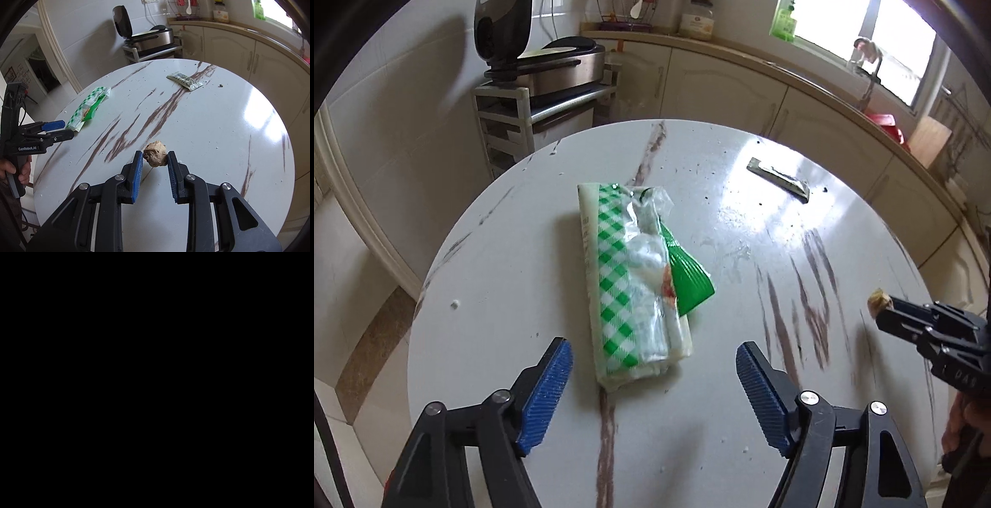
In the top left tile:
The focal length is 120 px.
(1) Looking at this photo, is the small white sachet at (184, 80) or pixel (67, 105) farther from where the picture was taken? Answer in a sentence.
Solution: It would be pixel (67, 105).
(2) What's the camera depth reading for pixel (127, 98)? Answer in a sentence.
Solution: It's about 0.231 m away.
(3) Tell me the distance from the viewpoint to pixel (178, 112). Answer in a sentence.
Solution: It's about 0.180 m away.
